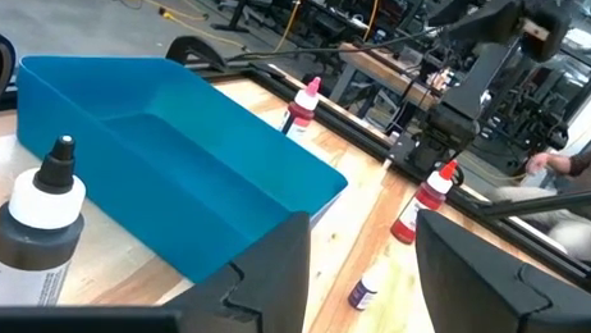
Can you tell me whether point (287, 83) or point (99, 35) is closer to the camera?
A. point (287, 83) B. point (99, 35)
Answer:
A. point (287, 83)
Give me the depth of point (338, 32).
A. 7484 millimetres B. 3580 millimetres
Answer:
B. 3580 millimetres
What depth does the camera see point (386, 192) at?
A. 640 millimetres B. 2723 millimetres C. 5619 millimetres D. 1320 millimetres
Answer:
A. 640 millimetres
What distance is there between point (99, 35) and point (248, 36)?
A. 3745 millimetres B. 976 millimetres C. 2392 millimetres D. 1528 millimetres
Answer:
D. 1528 millimetres
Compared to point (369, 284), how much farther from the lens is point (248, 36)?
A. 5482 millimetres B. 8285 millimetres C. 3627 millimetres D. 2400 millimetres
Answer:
C. 3627 millimetres
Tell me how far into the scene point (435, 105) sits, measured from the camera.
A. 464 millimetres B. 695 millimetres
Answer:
B. 695 millimetres
